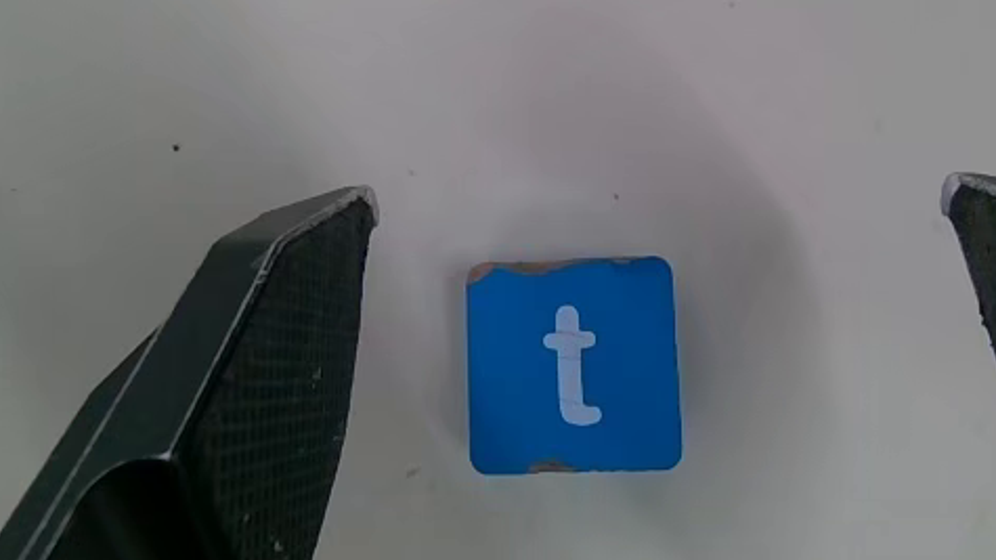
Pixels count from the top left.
Input: Could you tell me the width of the blue block (metres)?
Output: 0.028 meters
